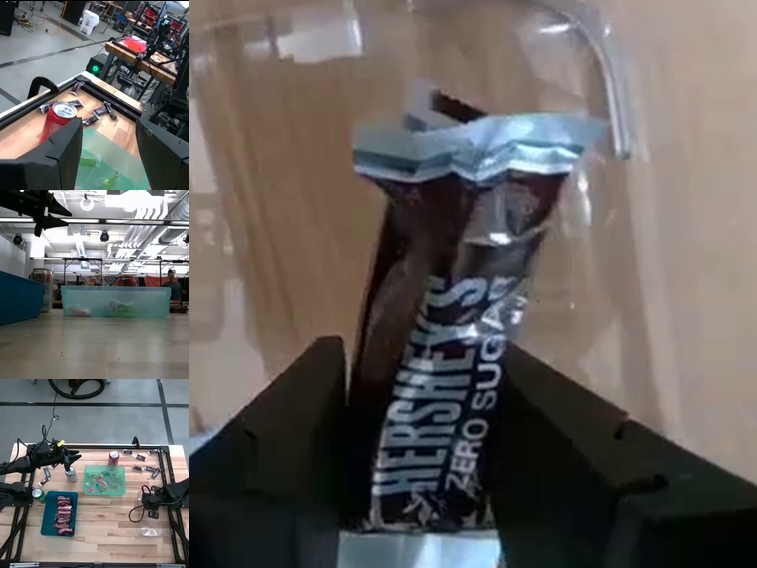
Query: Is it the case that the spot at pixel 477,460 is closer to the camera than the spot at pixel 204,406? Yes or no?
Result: yes
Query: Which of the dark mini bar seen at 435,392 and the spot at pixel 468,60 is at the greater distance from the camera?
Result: the spot at pixel 468,60
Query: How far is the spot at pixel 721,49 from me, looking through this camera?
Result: 14.2 cm
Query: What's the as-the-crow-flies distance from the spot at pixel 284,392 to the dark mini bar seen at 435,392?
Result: 1.9 cm
